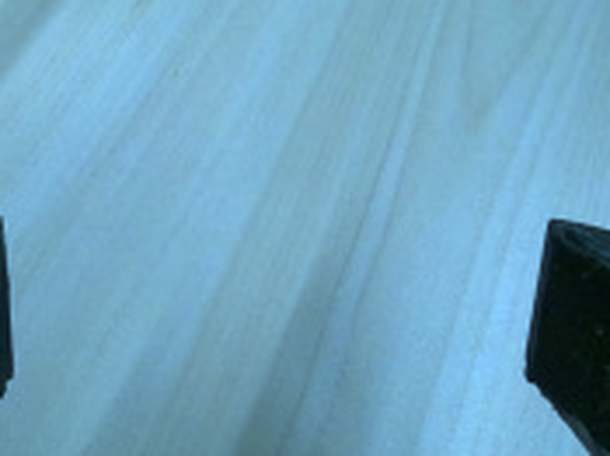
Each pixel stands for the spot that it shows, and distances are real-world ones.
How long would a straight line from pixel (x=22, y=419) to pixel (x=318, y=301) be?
2.4 inches

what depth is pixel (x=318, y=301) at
6.0 inches

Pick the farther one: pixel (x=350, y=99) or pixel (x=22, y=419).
pixel (x=350, y=99)

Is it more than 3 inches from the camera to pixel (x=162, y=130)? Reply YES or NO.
YES

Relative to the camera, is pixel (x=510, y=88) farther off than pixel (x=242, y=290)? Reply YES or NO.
YES

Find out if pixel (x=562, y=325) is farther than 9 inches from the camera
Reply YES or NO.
NO

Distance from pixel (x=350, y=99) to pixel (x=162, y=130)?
1.7 inches

